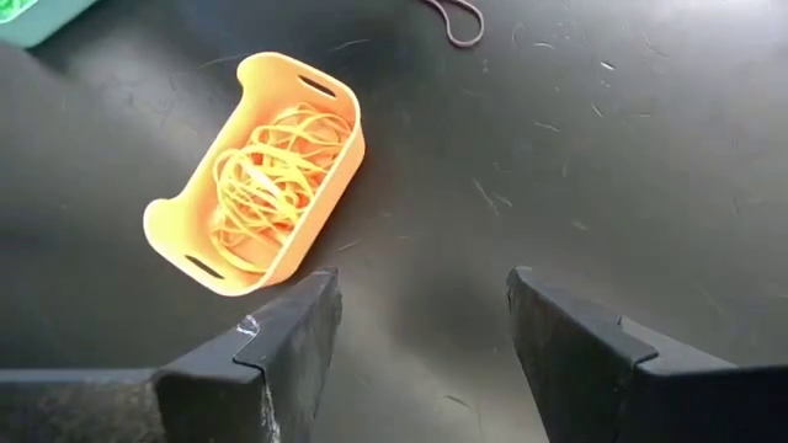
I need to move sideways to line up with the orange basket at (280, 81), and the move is 96 millimetres to the left.
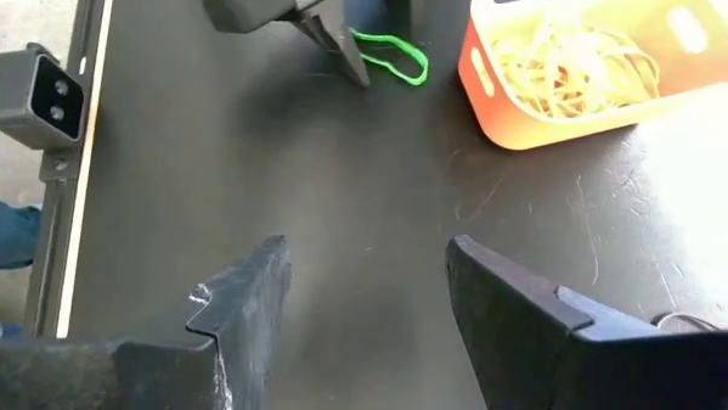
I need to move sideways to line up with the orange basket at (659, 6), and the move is 211 millimetres to the right.
